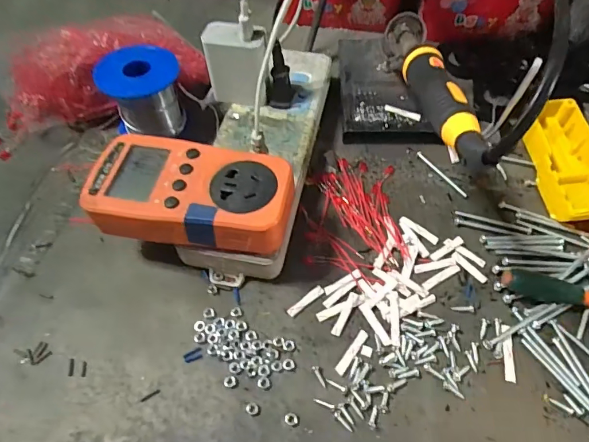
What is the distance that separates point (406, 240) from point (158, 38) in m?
0.280

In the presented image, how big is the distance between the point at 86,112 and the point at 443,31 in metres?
0.363

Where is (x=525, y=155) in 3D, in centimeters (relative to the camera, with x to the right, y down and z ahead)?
(20.2, -5.7, 36.8)

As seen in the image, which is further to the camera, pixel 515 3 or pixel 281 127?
pixel 515 3

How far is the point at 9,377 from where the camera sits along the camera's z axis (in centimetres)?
27.3

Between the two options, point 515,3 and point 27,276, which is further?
point 515,3

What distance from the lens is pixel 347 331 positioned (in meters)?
0.283

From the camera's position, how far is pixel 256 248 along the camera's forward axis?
27.0 centimetres

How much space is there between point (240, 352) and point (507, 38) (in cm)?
42.0

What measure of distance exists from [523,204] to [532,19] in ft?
0.728

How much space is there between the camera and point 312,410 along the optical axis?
256 mm

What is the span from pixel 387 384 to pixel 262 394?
0.077 metres

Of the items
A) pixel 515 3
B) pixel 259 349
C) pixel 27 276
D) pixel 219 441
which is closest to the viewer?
pixel 219 441

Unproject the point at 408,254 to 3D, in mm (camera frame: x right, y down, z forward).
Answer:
(84, 25, 313)

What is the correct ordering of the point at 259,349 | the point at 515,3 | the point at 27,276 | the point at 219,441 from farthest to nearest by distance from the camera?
the point at 515,3
the point at 27,276
the point at 259,349
the point at 219,441

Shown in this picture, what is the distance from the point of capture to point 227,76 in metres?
0.345

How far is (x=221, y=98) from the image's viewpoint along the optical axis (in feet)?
1.201

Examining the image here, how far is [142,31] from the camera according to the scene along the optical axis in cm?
39.2

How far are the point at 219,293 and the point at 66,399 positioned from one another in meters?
0.109

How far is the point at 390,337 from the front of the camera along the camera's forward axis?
0.279 metres

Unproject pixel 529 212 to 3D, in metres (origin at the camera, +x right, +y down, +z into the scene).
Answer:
(0.186, -0.007, 0.331)

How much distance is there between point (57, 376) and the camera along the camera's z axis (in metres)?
0.272

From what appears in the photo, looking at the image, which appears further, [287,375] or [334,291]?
[334,291]
